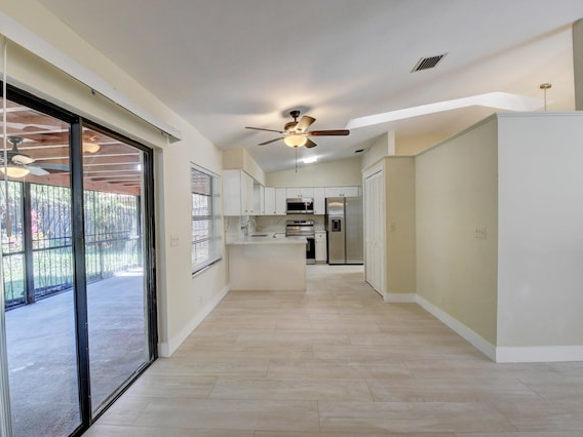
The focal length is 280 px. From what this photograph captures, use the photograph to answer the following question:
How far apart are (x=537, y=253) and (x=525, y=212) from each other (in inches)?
15.2

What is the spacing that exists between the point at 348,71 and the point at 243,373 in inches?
112

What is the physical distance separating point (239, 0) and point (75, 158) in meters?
1.41

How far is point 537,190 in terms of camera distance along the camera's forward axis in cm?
252

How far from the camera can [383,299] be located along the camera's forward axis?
4.45 metres

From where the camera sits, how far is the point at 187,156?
3188mm

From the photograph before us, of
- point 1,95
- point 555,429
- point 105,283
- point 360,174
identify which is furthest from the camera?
point 360,174

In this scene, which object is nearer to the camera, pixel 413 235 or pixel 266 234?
pixel 413 235

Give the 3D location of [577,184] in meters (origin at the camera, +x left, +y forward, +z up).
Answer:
(-2.54, 2.52, 0.31)

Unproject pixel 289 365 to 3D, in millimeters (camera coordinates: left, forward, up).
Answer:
(15, 2494, -1328)

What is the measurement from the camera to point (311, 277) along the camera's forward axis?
6.00m

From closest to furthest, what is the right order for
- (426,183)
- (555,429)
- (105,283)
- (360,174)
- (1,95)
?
1. (1,95)
2. (555,429)
3. (105,283)
4. (426,183)
5. (360,174)

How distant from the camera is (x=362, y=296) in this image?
4.59 meters

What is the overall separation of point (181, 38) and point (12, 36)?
0.87 meters

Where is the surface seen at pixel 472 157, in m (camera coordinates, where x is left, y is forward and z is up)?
(-1.85, 2.87, 0.62)

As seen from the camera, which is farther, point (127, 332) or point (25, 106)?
point (127, 332)

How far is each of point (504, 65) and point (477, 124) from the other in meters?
0.87

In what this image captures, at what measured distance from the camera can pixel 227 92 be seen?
260 cm

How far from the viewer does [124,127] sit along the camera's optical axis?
81.0 inches

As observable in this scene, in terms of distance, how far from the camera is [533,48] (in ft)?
8.98

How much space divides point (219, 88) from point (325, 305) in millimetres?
3217

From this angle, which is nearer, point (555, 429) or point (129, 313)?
point (555, 429)

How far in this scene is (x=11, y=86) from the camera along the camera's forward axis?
1.29 metres
